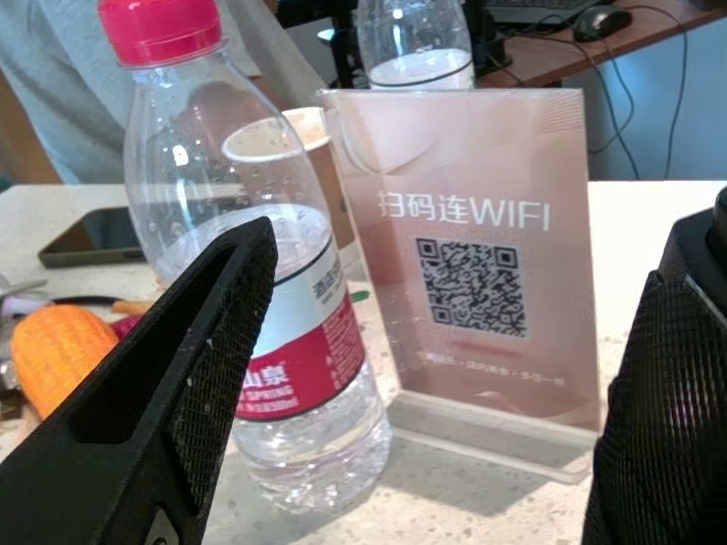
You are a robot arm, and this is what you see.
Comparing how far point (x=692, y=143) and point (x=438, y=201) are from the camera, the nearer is point (x=438, y=201).
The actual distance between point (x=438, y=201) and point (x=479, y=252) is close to 2.5cm.
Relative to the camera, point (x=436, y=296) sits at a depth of 28.2cm.
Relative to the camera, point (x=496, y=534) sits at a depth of 25.8cm.
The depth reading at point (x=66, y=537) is 7.2cm.
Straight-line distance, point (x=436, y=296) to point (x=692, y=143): 149.8cm.
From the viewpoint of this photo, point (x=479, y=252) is 25.6cm away.
